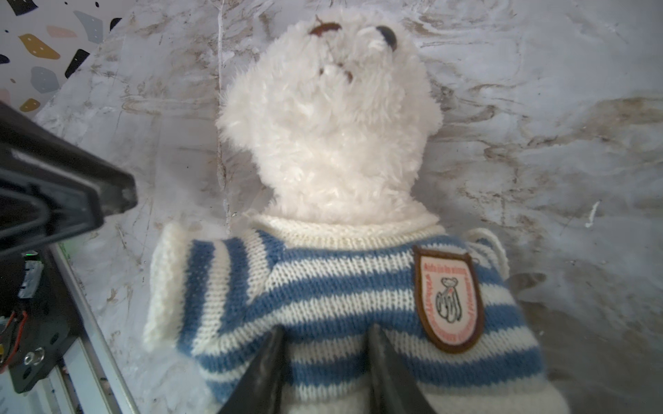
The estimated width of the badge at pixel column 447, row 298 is 25 millimetres.
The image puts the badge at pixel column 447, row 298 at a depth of 87 millimetres.
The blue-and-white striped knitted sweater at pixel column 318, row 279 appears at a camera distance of 89 millimetres.
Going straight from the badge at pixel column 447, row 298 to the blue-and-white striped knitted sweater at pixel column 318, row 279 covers 49 millimetres.
